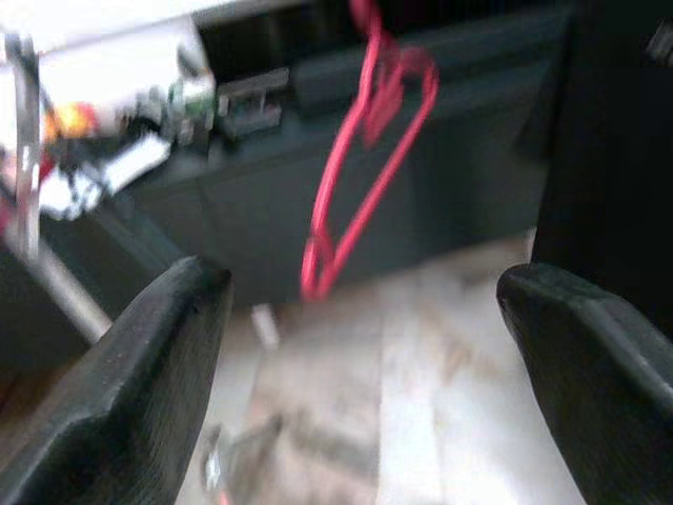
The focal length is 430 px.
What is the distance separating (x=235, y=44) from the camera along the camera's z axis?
861 millimetres

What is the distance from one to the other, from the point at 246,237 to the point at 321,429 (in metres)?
0.432

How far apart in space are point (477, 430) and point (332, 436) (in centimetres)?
29.2

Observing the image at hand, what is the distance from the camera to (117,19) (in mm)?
879

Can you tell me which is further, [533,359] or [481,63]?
[481,63]

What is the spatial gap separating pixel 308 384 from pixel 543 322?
0.955 metres

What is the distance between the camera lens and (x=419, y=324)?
1071 millimetres

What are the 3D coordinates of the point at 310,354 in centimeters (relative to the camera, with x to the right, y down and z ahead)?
(-7.8, 25.3, 105.0)

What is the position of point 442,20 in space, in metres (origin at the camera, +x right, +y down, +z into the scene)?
(0.213, -0.493, 0.910)

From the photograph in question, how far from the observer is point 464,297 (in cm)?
112.4

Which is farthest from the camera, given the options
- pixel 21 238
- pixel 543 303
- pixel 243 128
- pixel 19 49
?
pixel 243 128

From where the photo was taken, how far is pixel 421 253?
895 mm

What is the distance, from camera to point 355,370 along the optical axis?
3.256ft

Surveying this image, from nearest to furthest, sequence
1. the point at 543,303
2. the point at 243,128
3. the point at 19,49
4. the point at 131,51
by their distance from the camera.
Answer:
the point at 543,303
the point at 19,49
the point at 243,128
the point at 131,51

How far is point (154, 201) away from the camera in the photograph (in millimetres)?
745

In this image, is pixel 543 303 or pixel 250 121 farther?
pixel 250 121

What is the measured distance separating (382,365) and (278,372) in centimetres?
24.9

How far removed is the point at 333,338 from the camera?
1.077 meters

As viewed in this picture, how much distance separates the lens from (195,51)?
93.1 centimetres

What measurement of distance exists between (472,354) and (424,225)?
341mm

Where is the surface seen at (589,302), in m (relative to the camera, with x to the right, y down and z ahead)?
(0.042, 0.009, 0.073)

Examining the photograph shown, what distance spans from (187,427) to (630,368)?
7.2 cm
